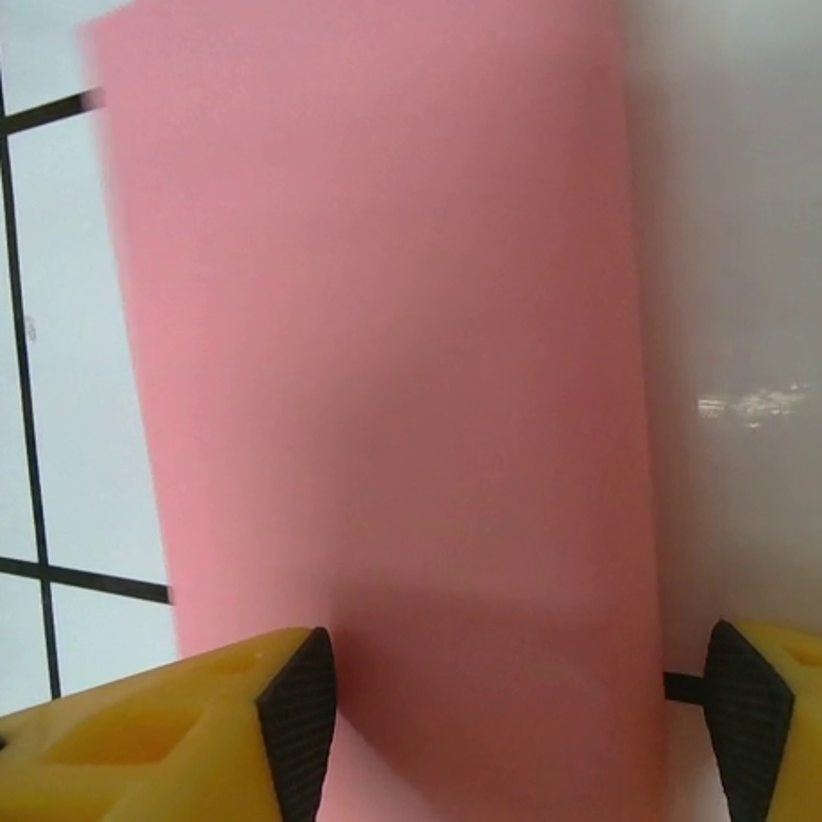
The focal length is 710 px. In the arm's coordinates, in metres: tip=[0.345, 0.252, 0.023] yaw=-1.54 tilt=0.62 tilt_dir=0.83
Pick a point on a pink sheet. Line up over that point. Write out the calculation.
Pink sheet: at (367, 159)
Where the gripper would land: (530, 654)
Error right in the image ≈ -0.022 m
Error up in the image ≈ 0.069 m
Image right, in the arm's axes = (cos(yaw), sin(yaw)) = (cos(-1.54), sin(-1.54)) = (0.031, -1.000)
Image up, in the arm's axes = (-sin(yaw), cos(yaw)) = (1.000, 0.031)
Move = error right · image right + error up · image up = -0.022 · (0.031, -1.000) + 0.069 · (1.000, 0.031) = (0.068, 0.024) m
Goal = tip + move = (0.345, 0.252) + (0.068, 0.024) = (0.413, 0.276) m
Distance to move = √(0.068² + 0.024²) = 0.072 m
Already lined up (within 0.02 m)? 0.072 ≥ 0.02, so no
